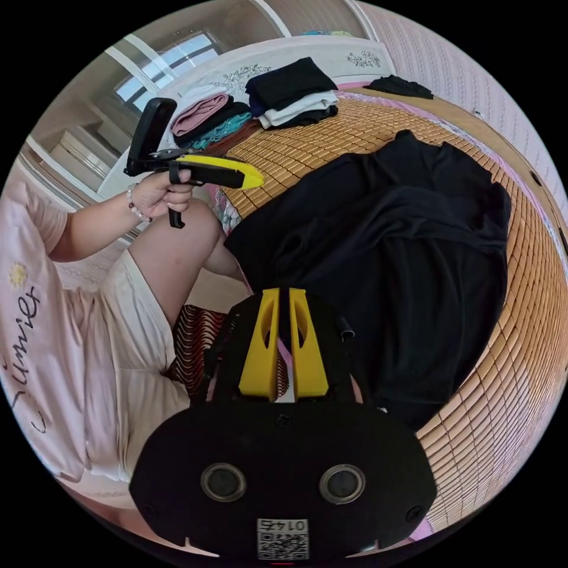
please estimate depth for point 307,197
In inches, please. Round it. 13
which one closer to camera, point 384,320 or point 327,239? point 384,320
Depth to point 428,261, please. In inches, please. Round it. 8
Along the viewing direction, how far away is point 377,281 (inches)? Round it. 9
